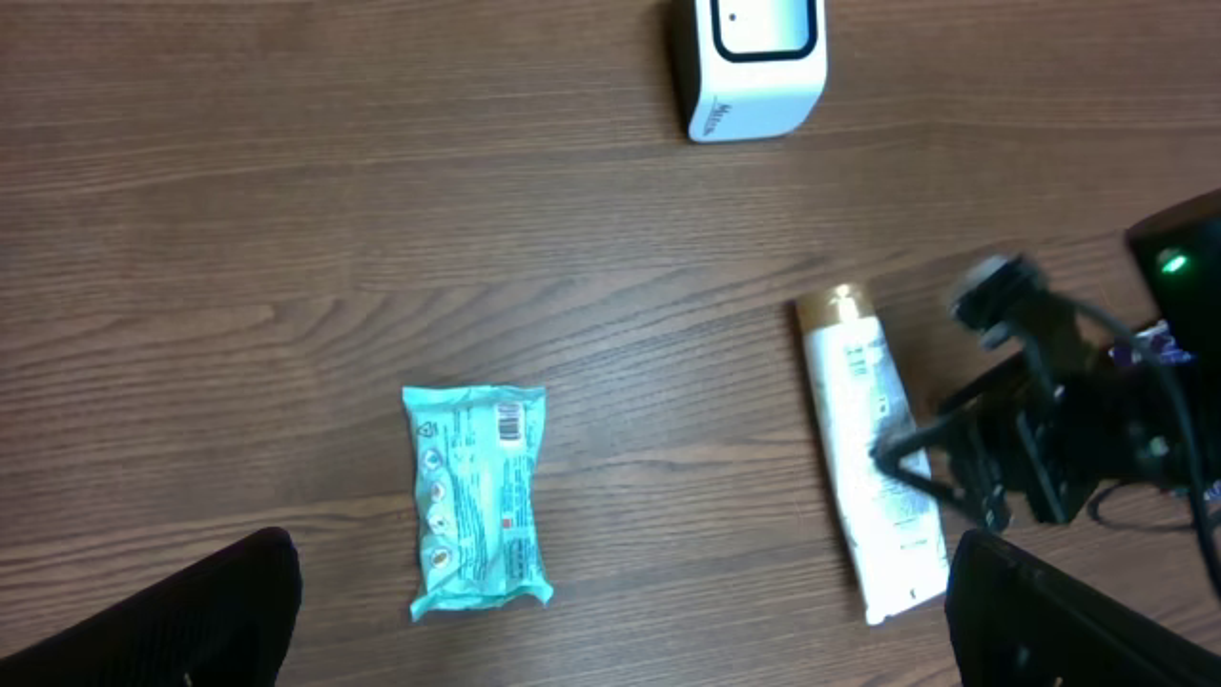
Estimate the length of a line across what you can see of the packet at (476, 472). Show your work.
True span ≈ 12.7 cm
Edge pixels: (474, 387), (481, 607)
Span in the image = √((481 - 474)² + (607 - 387)²) = 220 px
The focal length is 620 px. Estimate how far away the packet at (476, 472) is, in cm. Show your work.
Distance = focal length · true span / span in the image = 620 · 12.7 / 220 = 35.8 cm
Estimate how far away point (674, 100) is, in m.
0.452
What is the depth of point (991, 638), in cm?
7.4
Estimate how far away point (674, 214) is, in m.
0.435
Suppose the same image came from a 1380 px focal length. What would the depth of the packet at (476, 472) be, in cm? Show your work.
Distance = focal length · true span / span in the image = 1380 · 12.7 / 220 = 79.7 cm
